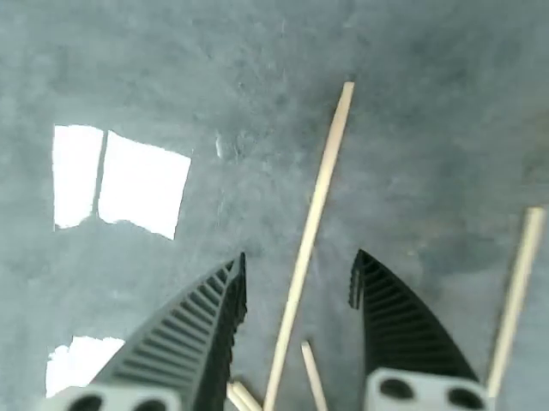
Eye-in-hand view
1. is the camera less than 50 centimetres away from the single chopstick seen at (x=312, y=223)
yes
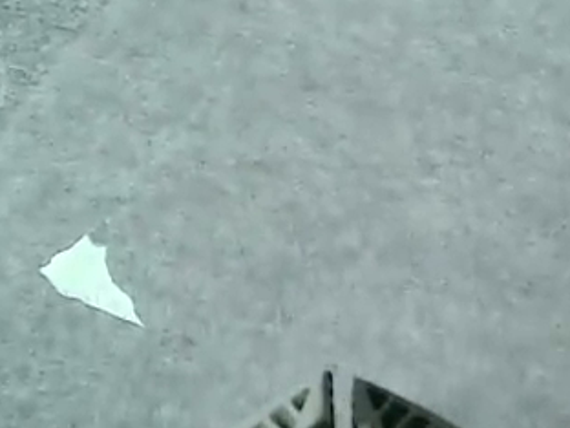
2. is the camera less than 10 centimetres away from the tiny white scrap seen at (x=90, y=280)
no
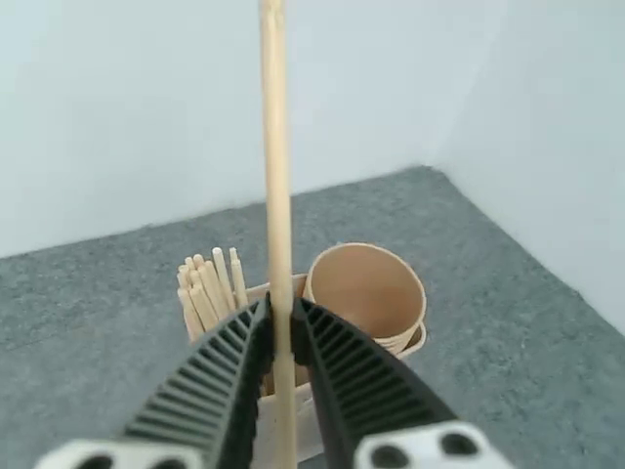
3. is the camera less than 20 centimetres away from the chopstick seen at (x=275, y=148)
yes
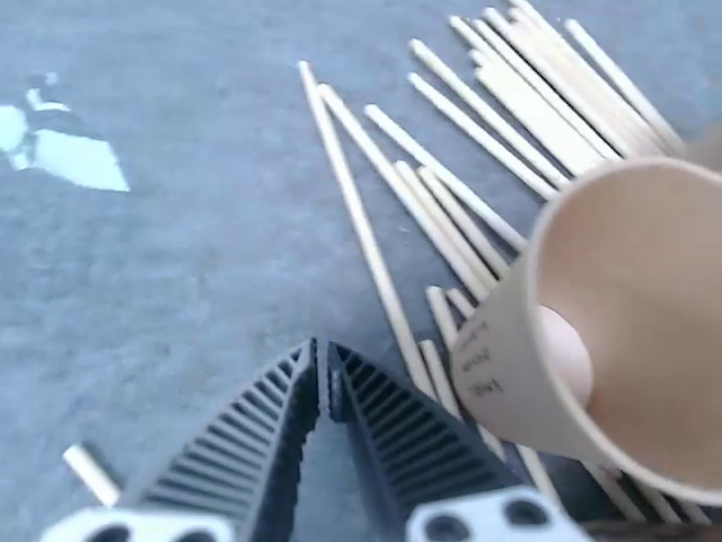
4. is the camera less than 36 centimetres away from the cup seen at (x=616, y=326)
yes
